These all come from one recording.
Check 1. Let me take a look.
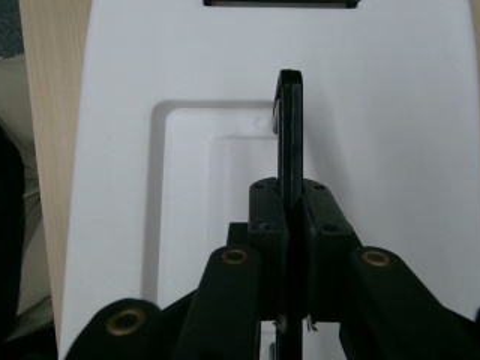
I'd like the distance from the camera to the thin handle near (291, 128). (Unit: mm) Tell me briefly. Maybe 97 millimetres.
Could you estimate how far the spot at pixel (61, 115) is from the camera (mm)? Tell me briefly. Estimated at 357 millimetres.
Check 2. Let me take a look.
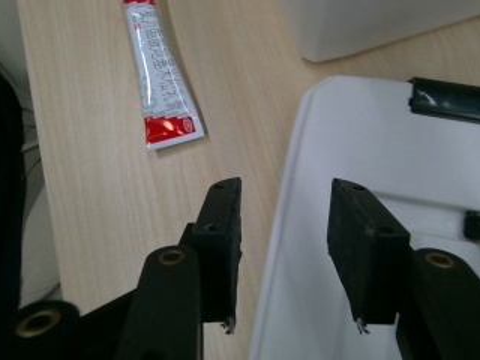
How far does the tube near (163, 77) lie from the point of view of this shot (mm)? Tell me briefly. It's about 197 millimetres away.
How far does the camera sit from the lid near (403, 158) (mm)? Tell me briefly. Depth: 162 millimetres.
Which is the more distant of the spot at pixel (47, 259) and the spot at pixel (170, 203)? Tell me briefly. The spot at pixel (47, 259) is deeper.
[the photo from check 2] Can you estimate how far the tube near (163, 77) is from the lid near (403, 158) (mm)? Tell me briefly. approx 143 millimetres
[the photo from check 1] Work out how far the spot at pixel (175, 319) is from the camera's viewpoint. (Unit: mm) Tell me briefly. 62 millimetres from the camera.
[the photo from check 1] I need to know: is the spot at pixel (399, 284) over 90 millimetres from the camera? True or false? False
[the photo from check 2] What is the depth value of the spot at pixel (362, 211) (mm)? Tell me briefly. 81 millimetres.
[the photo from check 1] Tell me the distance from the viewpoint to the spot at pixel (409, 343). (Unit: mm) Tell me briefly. Roughly 47 millimetres from the viewpoint.
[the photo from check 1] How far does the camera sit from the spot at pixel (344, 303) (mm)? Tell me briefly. Its depth is about 73 millimetres.
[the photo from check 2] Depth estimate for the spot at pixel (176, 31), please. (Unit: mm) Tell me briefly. About 219 millimetres from the camera.
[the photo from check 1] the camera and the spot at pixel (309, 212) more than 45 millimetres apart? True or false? True
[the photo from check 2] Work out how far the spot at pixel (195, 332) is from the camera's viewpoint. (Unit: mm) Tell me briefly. 51 millimetres or so.
